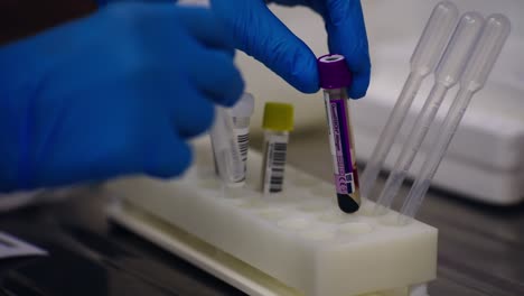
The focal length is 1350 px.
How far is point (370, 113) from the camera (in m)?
0.87
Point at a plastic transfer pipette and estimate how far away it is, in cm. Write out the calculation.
Position in the image: (458, 107)
Opposite edges: (402, 221), (503, 17)
Apparent span = √((503 - 402)² + (221 - 17)²) = 228 px
Real span ≈ 11.4 cm
Distance from the camera = focal length · real span / apparent span = 1350 · 11.4 / 228 = 67.5 cm
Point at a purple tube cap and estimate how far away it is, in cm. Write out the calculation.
Position in the image: (334, 72)
Opposite edges: (324, 56), (343, 86)
Apparent span = √((343 - 324)² + (86 - 56)²) = 36 px
Real span ≈ 1.8 cm
Distance from the camera = focal length · real span / apparent span = 1350 · 1.8 / 36 = 67.5 cm
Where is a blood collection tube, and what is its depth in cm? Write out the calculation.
Position in the image: (340, 130)
Opposite edges: (330, 55), (351, 212)
Apparent span = √((351 - 330)² + (212 - 55)²) = 158 px
Real span ≈ 7.8 cm
Distance from the camera = focal length · real span / apparent span = 1350 · 7.8 / 158 = 66.6 cm
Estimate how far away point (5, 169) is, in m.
0.59
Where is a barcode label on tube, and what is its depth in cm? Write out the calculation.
Position in the image: (274, 166)
Opposite edges: (271, 192), (278, 141)
Apparent span = √((278 - 271)² + (192 - 141)²) = 51 px
Real span ≈ 2.7 cm
Distance from the camera = focal length · real span / apparent span = 1350 · 2.7 / 51 = 71.5 cm
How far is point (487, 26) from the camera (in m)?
0.67
